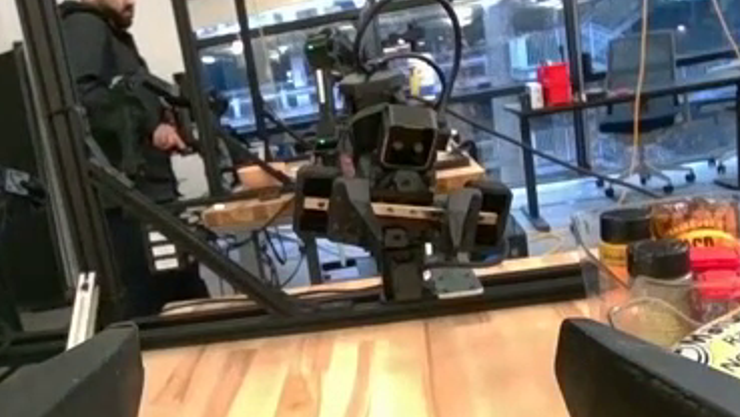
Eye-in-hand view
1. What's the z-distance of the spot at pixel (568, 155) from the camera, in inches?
178.4
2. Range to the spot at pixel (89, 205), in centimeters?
72.7
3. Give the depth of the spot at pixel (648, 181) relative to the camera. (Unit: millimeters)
4588
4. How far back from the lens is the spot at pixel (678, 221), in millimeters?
620
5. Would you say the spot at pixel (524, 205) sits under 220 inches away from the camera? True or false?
True
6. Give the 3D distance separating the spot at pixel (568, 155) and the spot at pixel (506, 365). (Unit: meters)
4.137
